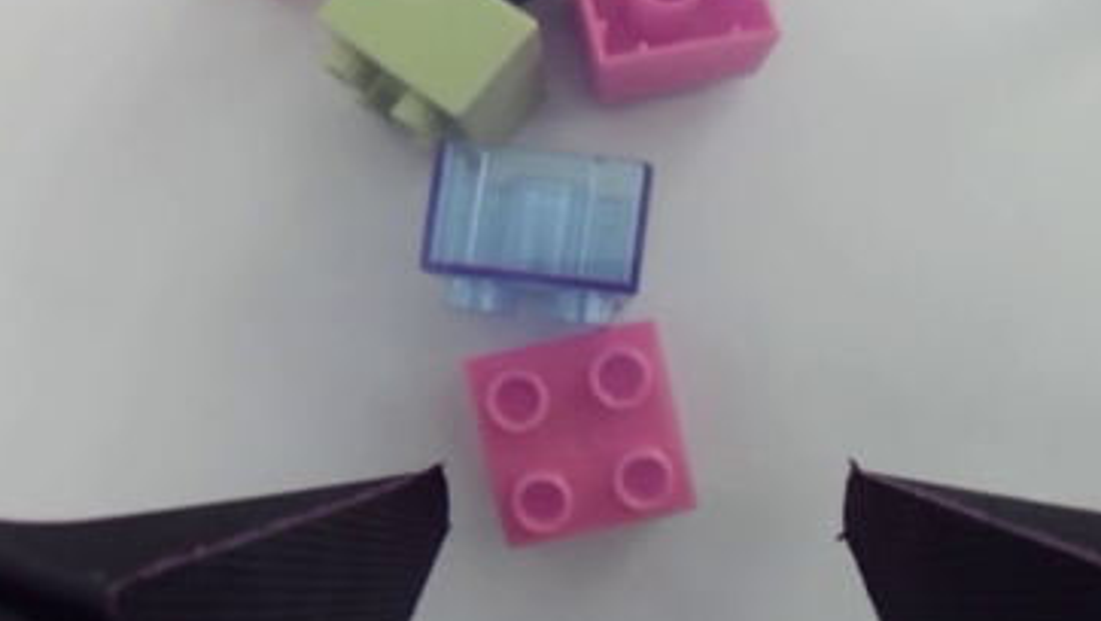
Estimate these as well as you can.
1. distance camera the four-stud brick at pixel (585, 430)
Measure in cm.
10.5 cm
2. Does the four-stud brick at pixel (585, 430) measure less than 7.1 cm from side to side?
Yep
